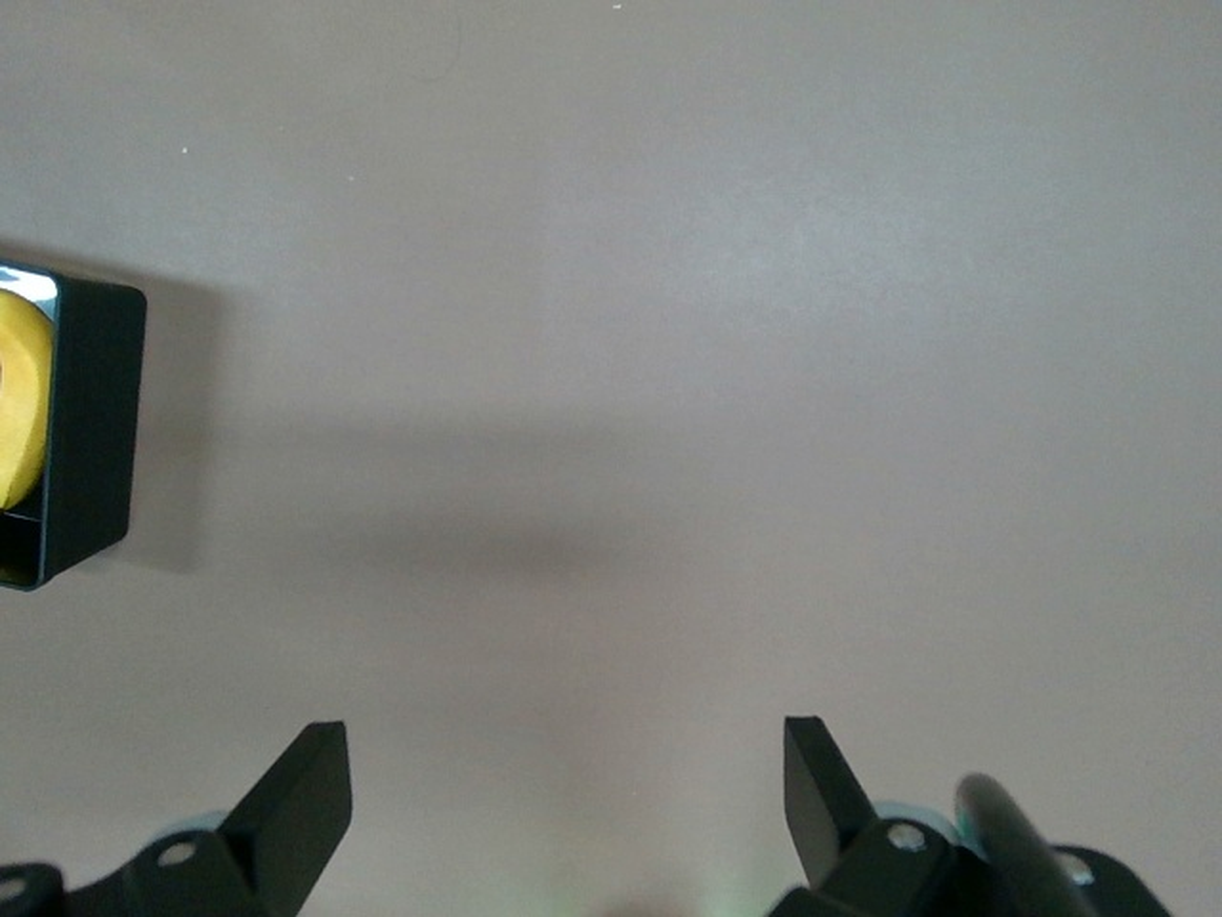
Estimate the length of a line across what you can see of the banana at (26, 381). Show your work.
Real size ≈ 14.6 cm
Edges: (26, 300), (26, 495)
Size in the image = 495 - 300 = 195 px
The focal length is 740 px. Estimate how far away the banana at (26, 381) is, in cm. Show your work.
Distance from the camera = focal length * real size / size in the image = 740 * 14.6 / 195 = 55.4 cm
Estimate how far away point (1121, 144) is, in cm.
54.3
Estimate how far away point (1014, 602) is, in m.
0.61
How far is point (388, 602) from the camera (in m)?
0.65
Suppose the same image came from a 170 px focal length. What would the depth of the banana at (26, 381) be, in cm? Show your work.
Distance from the camera = focal length * real size / size in the image = 170 * 14.6 / 195 = 12.7 cm
